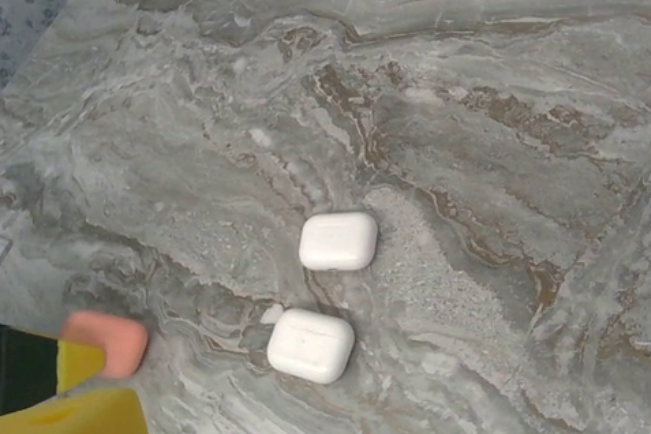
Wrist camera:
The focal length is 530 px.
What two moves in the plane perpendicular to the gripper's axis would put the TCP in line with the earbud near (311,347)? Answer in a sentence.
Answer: To line the gripper up with the earbud near (311,347) in its own frame, it should move 5.9cm left and 16.5cm down.
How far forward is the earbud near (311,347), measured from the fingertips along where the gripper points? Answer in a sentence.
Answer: Only counting the approach direction, the earbud near (311,347) is forward of the fingertip plane by 21.3cm.
